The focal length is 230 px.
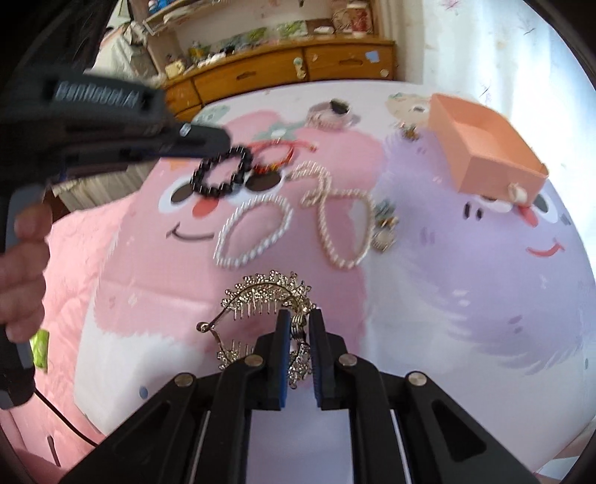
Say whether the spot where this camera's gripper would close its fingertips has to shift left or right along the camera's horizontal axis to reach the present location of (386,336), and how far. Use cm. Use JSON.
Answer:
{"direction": "right", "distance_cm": 5.7}

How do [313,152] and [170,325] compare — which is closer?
[170,325]

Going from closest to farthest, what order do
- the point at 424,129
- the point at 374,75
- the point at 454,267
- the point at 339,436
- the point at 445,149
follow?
the point at 339,436 < the point at 454,267 < the point at 445,149 < the point at 424,129 < the point at 374,75

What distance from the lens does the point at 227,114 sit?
0.375m

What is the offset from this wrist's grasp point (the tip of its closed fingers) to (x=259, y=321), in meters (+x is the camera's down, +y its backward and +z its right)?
(0.010, -0.029, -0.029)

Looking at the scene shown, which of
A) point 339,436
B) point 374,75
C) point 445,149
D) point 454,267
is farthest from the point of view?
point 374,75

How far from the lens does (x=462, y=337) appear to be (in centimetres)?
12.3

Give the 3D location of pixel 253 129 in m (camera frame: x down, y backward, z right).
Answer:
(-0.197, -0.310, -0.070)

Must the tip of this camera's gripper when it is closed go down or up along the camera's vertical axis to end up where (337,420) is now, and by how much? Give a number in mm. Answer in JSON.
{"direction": "down", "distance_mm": 67}

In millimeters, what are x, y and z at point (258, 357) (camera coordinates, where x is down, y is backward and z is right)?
(37, -77, -15)

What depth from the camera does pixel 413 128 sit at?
0.233m

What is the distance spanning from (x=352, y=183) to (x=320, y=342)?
16.8cm

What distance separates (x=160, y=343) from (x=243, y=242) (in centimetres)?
11.9

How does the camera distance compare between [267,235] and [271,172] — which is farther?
[271,172]

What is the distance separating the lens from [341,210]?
0.195 metres

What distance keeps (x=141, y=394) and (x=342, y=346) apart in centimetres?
18.7

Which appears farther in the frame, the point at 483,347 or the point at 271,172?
the point at 271,172

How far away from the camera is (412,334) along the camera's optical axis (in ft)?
0.438

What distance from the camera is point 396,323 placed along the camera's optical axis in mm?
140

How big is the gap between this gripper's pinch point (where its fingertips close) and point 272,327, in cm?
3.3

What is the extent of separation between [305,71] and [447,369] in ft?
3.175

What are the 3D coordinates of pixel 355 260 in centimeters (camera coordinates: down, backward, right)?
(0.3, -16.8, 4.3)

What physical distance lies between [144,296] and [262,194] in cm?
16.2

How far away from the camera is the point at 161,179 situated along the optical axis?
0.297 m

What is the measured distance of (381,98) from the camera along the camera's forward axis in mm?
313

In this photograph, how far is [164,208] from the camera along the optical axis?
25.3cm

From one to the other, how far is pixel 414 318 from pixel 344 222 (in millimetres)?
97
